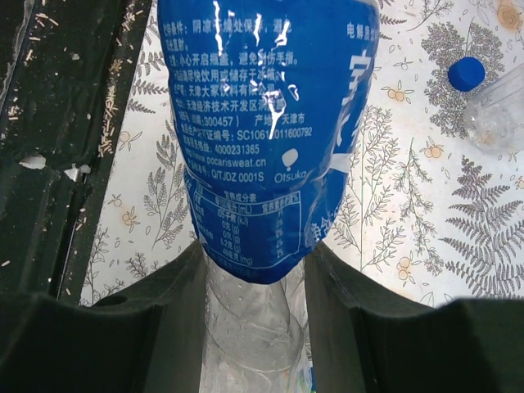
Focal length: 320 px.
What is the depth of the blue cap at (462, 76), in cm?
28.4
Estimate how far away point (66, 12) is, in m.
0.263
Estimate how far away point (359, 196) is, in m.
0.271
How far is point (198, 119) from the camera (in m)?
0.068
